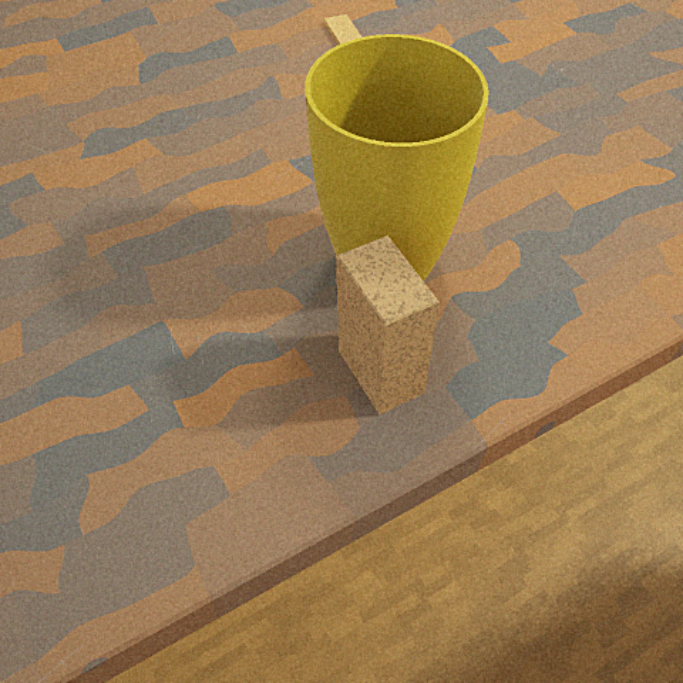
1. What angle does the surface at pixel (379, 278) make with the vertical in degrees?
90°
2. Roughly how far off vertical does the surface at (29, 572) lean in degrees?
90°
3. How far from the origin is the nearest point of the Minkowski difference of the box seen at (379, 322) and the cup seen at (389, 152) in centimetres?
1.4 cm
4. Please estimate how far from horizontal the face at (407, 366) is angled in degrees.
90°
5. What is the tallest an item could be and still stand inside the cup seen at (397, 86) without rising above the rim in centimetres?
11.4 cm
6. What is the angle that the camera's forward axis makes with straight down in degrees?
35°
